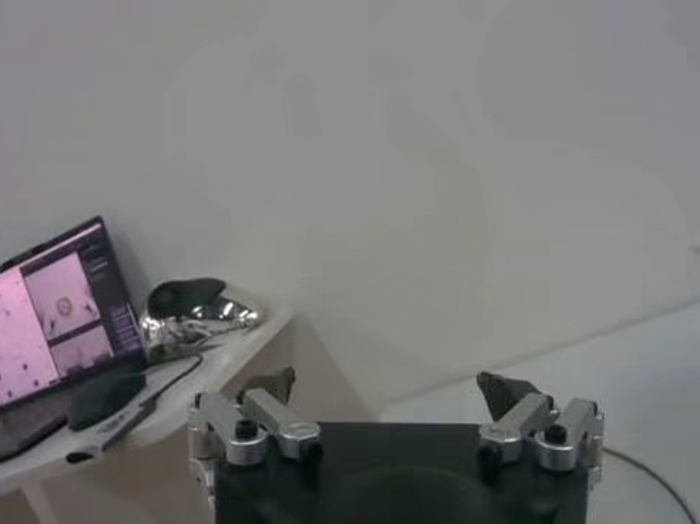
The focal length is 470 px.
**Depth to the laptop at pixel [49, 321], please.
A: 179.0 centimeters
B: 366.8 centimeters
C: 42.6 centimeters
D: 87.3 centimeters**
D: 87.3 centimeters

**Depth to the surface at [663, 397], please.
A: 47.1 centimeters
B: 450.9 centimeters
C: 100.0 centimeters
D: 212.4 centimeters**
A: 47.1 centimeters

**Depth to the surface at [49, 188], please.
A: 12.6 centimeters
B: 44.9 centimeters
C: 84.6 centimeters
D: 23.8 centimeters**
C: 84.6 centimeters

